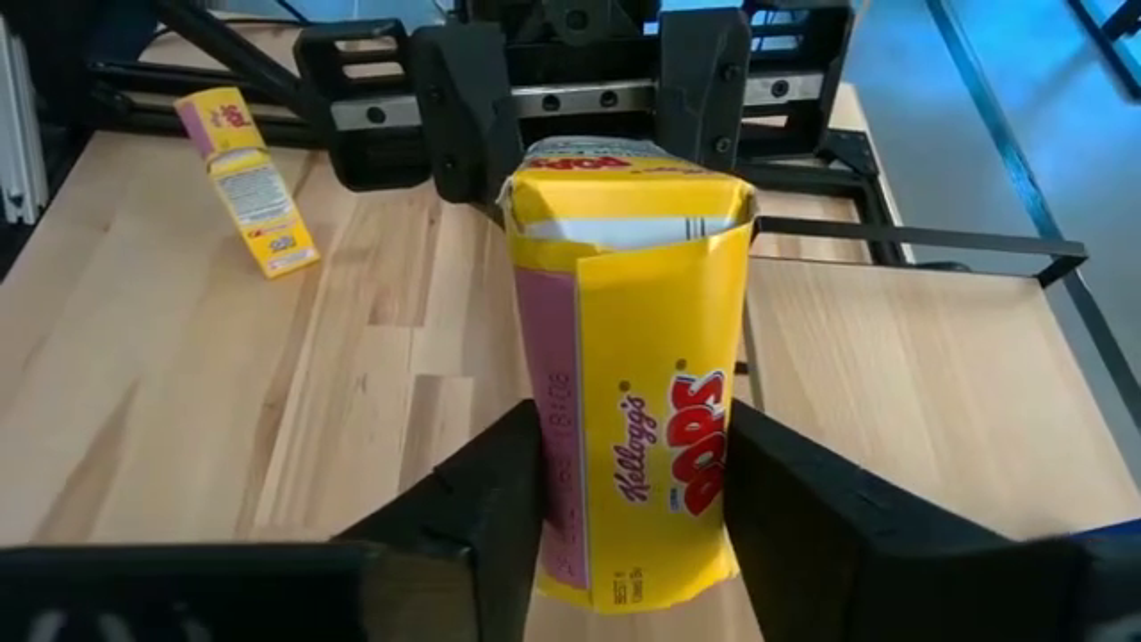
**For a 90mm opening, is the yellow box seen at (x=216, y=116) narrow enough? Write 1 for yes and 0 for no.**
1

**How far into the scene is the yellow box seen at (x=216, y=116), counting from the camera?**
Around 376mm

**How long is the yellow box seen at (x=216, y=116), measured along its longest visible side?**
Around 139mm

